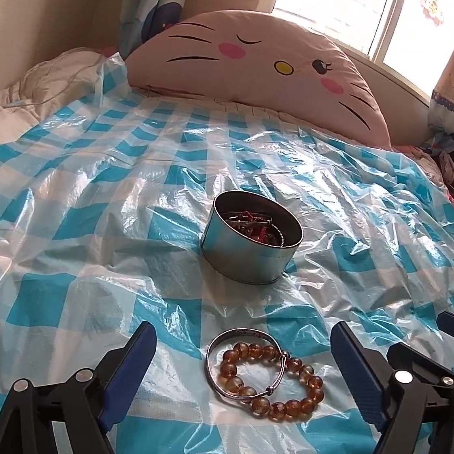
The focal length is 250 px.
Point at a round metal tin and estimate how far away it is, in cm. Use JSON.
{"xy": [251, 247], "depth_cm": 21.7}
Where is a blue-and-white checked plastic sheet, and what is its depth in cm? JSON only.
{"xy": [54, 221], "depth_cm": 21.6}
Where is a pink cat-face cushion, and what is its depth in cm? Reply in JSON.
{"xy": [267, 76], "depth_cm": 71.0}
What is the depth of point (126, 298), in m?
0.171
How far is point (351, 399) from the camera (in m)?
0.156
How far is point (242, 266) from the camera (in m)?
0.231
